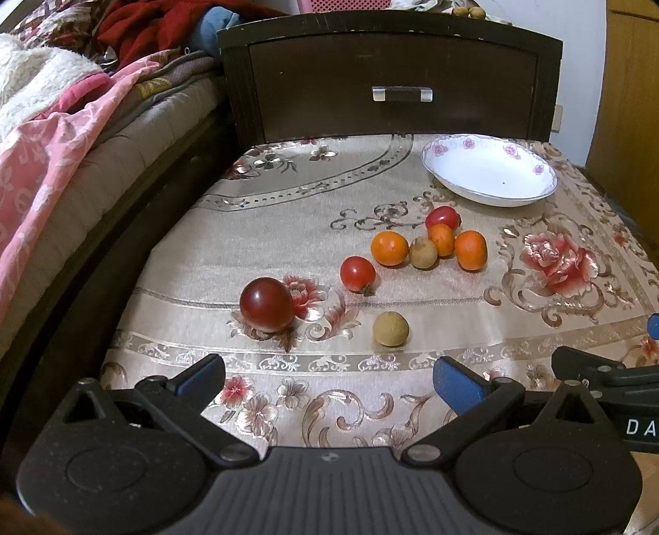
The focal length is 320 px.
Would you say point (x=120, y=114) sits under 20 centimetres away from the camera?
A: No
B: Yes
A
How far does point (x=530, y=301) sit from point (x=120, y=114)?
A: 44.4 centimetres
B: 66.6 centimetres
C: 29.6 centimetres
A
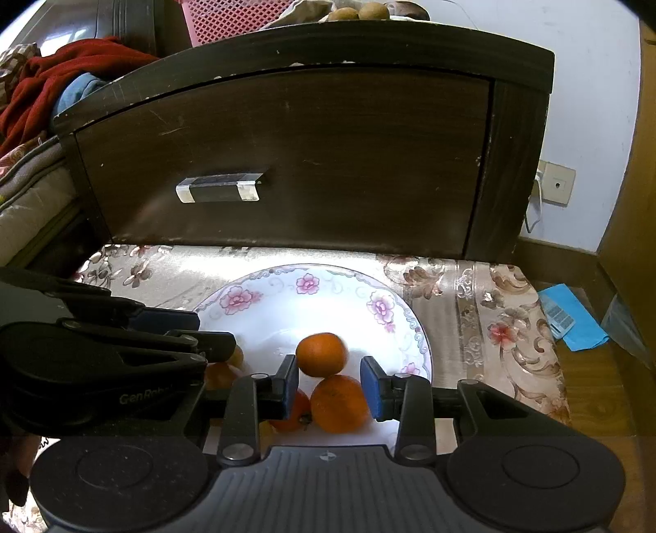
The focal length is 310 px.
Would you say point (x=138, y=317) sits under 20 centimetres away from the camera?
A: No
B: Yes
B
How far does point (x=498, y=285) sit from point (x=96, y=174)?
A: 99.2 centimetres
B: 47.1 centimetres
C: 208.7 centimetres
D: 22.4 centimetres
B
